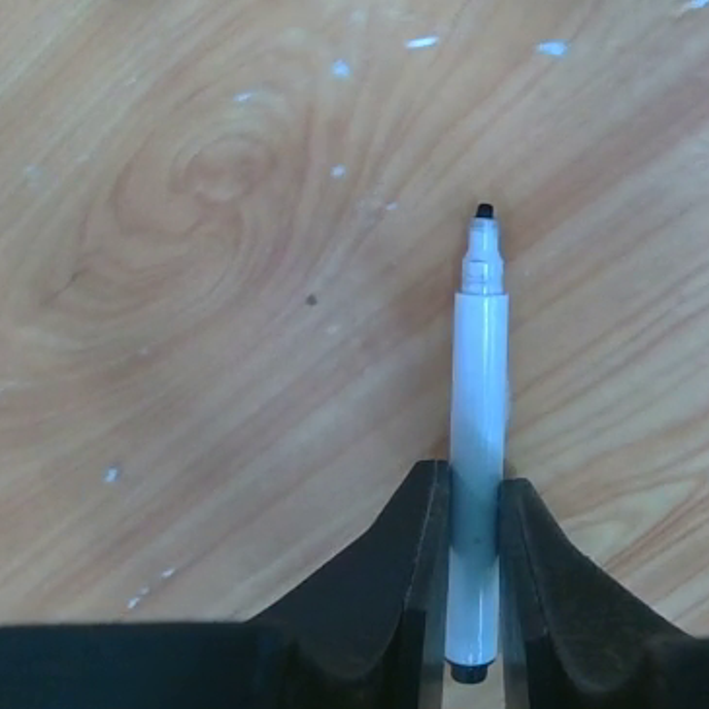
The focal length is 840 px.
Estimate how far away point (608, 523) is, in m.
0.15
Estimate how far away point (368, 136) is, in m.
0.14
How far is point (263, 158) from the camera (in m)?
0.14
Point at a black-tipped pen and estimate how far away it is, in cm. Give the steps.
Position in the image: (478, 373)
Edge pixels: (474, 683), (482, 205)
Size in pixels = √((482 - 474)² + (683 - 205)²) = 478 px
Physical size ≈ 8.2 cm
Distance = focal length × physical size / size in pixels = 840 × 8.2 / 478 = 14.4 cm
